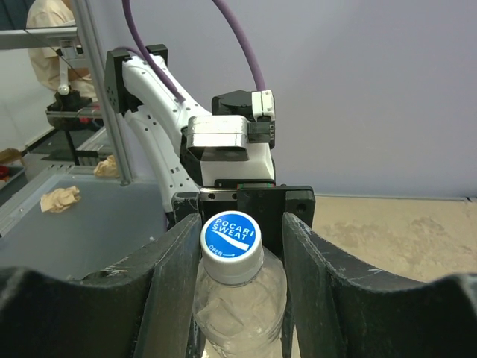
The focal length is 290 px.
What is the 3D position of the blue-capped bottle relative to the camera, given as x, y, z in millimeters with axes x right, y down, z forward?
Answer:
(-2, 51, 143)
